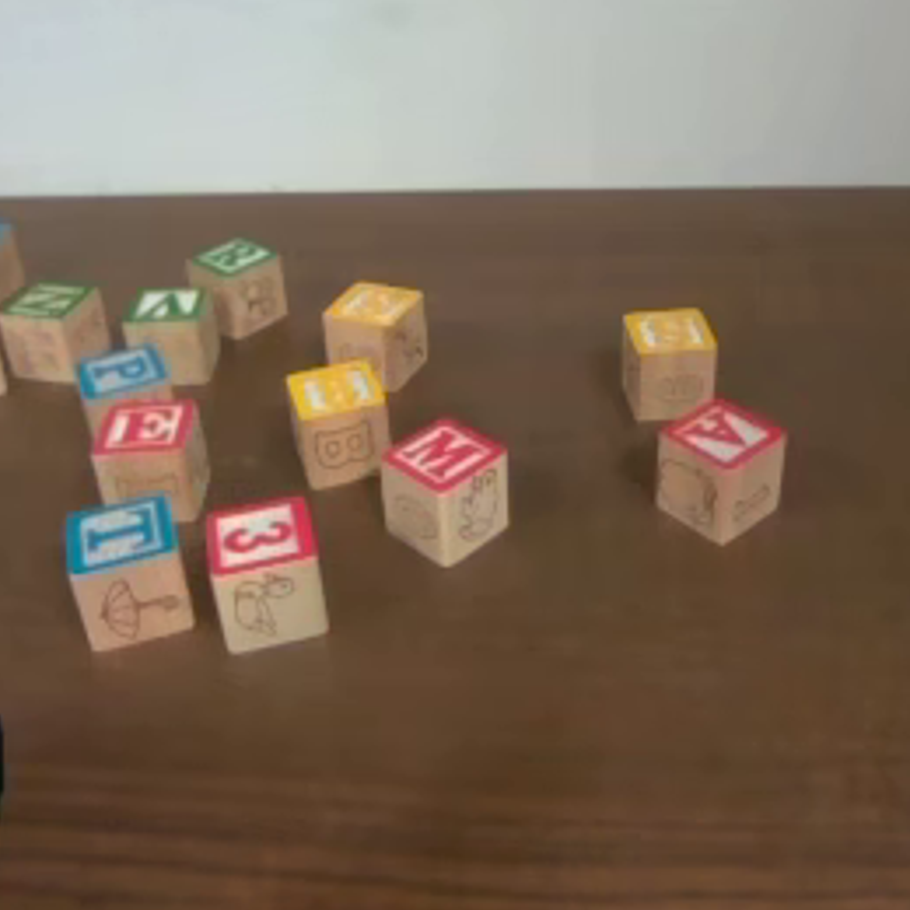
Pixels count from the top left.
### Looking at the picture, what's the actual width of the pale block at <446, 491>?
around 40 millimeters

